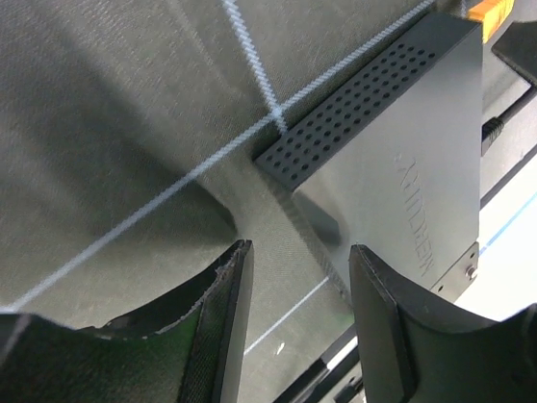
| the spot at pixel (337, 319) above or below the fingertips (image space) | below |
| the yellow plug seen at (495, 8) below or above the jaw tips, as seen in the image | above |
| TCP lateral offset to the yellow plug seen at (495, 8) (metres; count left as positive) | -0.081 |
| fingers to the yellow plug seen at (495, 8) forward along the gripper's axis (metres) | 0.079 |
